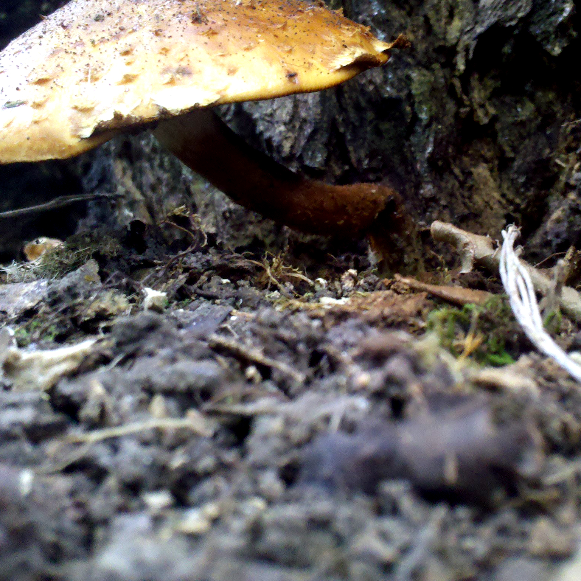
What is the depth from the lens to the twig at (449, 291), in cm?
18.9
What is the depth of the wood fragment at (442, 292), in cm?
18.9
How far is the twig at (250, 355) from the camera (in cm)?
13.6
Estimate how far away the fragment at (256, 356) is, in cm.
13.6
